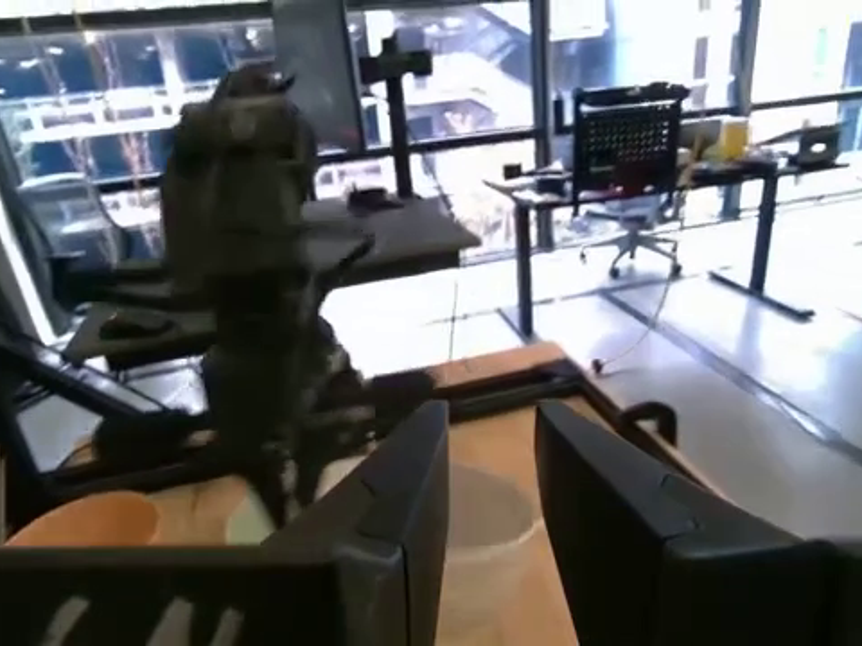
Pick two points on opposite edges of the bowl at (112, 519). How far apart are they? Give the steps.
Actual size ~ 12.8 cm
Edges: (36, 519), (158, 519)
Size in the image = 158 - 36 = 122 px
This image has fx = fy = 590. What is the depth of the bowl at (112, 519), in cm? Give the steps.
Depth = focal length * actual size / size in the image = 590 * 12.8 / 122 = 61.9 cm
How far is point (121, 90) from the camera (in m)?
3.22
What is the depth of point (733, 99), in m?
4.29
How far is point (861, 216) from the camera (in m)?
4.51
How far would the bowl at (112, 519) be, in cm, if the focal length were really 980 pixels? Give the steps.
Depth = focal length * actual size / size in the image = 980 * 12.8 / 122 = 102.8 cm
